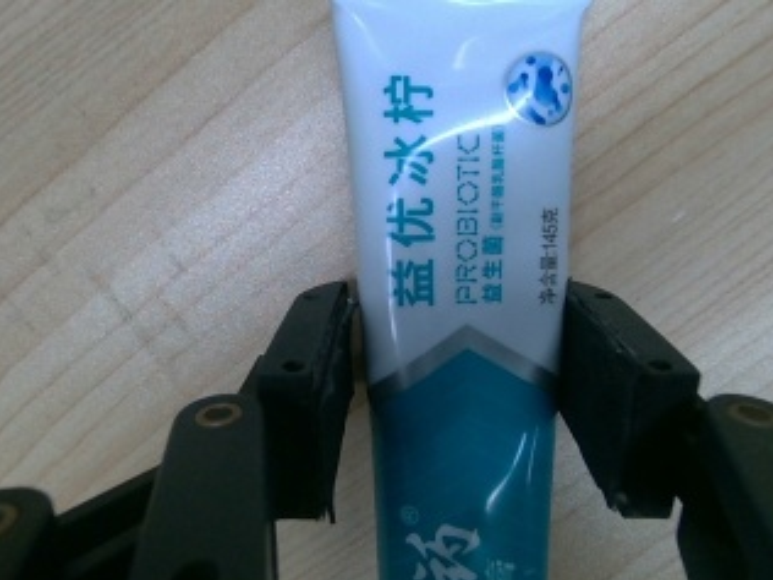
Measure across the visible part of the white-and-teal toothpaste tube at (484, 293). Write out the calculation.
Actual size ≈ 3.1 cm
Endpoints: (360, 293), (563, 293)
Apparent size = 563 − 360 = 203 px
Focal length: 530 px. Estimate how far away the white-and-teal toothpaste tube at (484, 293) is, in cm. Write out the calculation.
Distance = focal length × actual size ÷ apparent size = 530 × 3.1 ÷ 203 = 8.1 cm
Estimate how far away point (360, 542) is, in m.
0.120
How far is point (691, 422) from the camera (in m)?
0.069
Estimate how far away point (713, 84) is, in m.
0.101
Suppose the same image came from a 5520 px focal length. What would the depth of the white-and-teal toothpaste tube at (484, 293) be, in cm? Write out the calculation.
Distance = focal length × actual size ÷ apparent size = 5520 × 3.1 ÷ 203 = 84.3 cm
